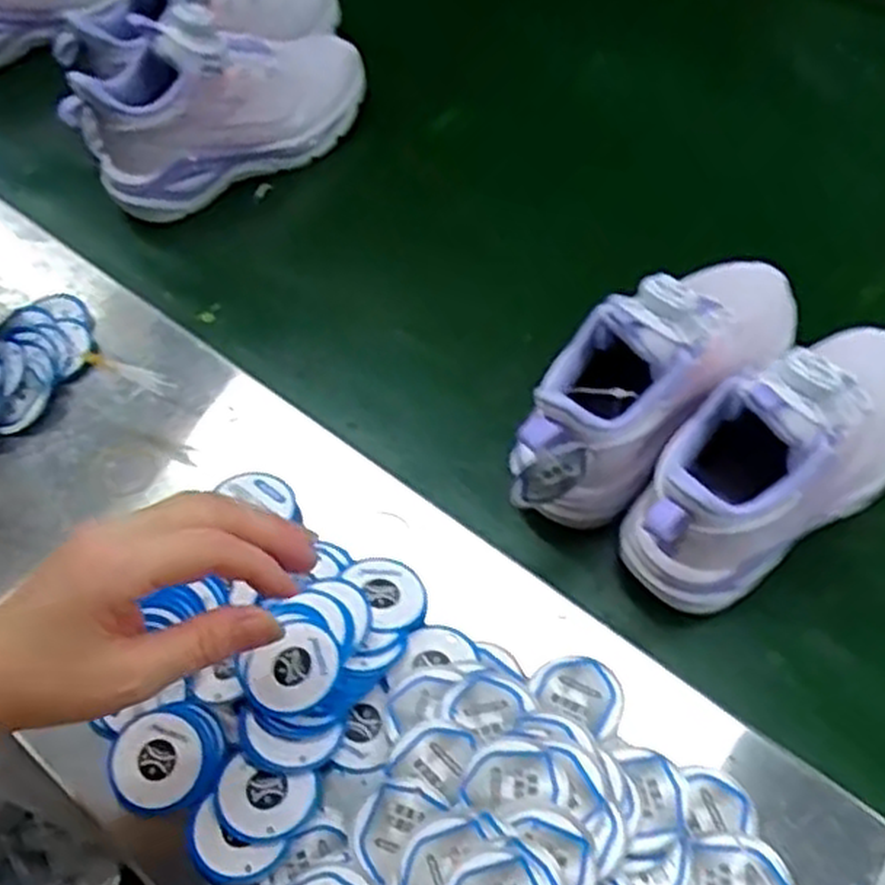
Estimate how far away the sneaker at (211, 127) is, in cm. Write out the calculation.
Opposite edges: (107, 193), (350, 42)
Real span parallel to the image plane ≈ 19.9 cm
Span in the image = √((350 − 107)² + (193 − 42)²) = 286 px
Focal length ≈ 880 px
Depth = focal length × real span ÷ span in the image = 880 × 19.9 ÷ 286 = 61.2 cm
